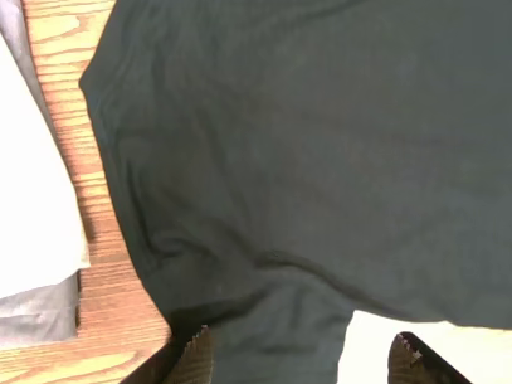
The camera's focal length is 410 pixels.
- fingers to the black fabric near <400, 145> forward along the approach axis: 279 mm
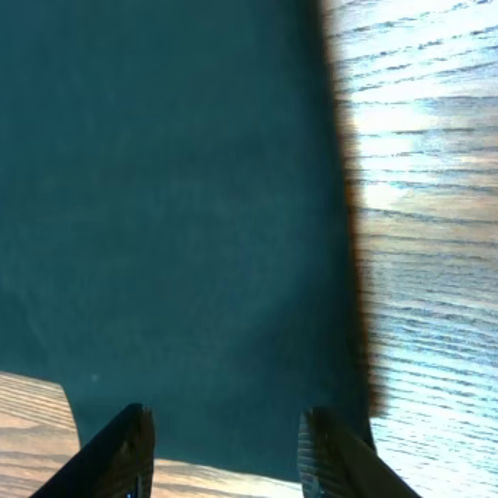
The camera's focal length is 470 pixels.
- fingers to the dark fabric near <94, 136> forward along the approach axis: 124 mm
